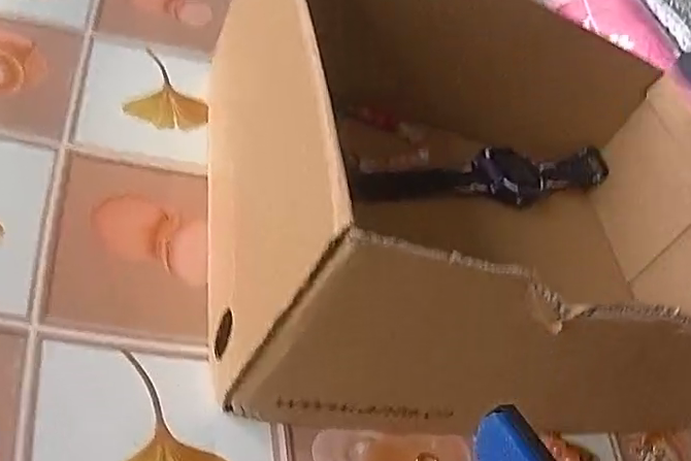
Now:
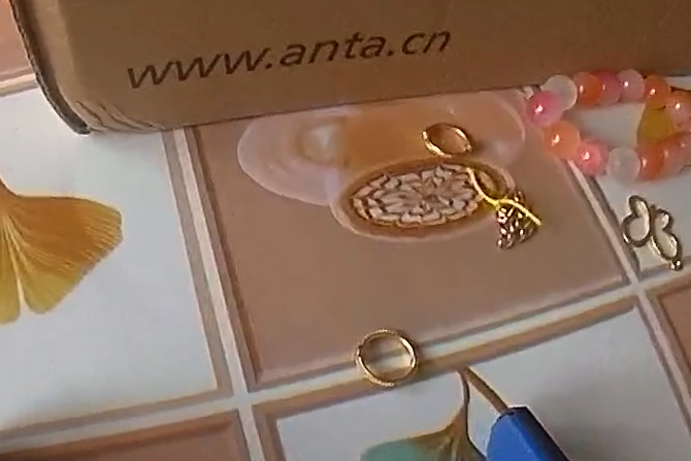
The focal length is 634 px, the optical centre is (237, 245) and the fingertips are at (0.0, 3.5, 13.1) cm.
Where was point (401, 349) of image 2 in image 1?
out of view
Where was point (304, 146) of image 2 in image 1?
[349, 454]
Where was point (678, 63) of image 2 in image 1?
[577, 429]
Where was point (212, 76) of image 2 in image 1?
[320, 410]
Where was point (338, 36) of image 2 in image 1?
[395, 406]
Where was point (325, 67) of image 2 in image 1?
[380, 417]
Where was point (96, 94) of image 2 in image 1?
[253, 404]
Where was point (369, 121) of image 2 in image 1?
[387, 444]
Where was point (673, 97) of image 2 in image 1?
[566, 453]
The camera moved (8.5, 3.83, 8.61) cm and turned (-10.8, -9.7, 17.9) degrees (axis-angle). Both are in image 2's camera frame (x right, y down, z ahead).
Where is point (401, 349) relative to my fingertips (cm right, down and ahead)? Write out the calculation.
Match in image 1: out of view, so can't triangulate
Estimated depth ≈ 12.5 cm
Right of the camera ≈ 3.4 cm
Down from the camera ≈ 2.1 cm
Offset = (right, down, depth) - fingertips = (3.4, 2.1, 12.5) - (0.0, 3.5, 13.1) = (3.4, -1.4, -0.6) cm
Would closing now pinch that exact spot? maybe
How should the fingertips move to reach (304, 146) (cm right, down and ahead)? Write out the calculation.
Match in image 1: (349, 454)
Lens distortion: small
Corrected for the turn = (349, 454) rotated by (10.8, 9.7, -17.9) degrees = (499, 276)
Shift in x = 499 - 304 = 195 px
Pixels from centre = 499 - 237 = 262 px
Depth = (focal length × move right - pixels from centre × move ahead) / shift = (634 × 8.5 - 262 × 8.61) / 195 = (5389 - 2255.82) / 195 = 3133.18 / 195 = 16.1 cm
Right of the camera = (x - centre x) × depth / focal length = (304 - 237) × 16.1 / 634 = 1.7 cm
Down from the camera = (y - centre y) × depth / focal length = (146 - 245) × 16.1 / 634 = -2.5 cm
Offset = (right, down, depth) - fingertips = (1.7, -2.5, 16.1) - (0.0, 3.5, 13.1) = (1.7, -6.0, 3.0) cm
Would closing now pinch that exact spot? no
